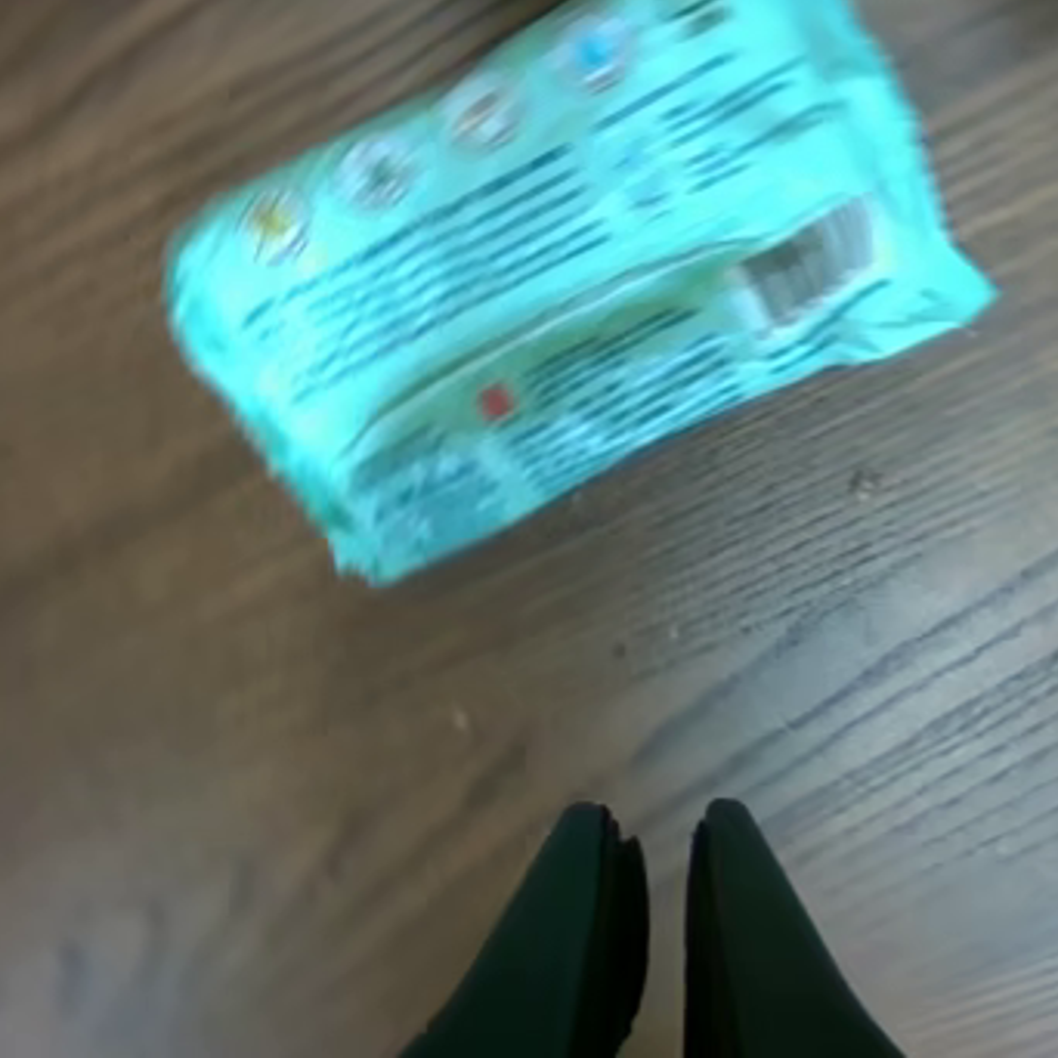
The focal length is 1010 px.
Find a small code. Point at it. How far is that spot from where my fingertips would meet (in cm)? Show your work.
Where the fingertips would meet: pixel (619, 859), depth: about 9.5 cm
Small code: pixel (799, 270), depth: about 16.4 cm
Ahead = object depth - fingertip depth = 16.4 - 9.5 = 6.9 cm
Right of the fingertips: about 2.9 cm
Down from the fingertips: about -7.2 cm
Total distance = sqrt(ahead^2 + right^2 + down^2) = sqrt(6.9^2 + 2.9^2 + (-7.2)^2) = 10.4 cm
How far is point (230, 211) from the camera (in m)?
0.165
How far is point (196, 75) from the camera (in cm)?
17.8
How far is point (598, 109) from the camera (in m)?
0.154
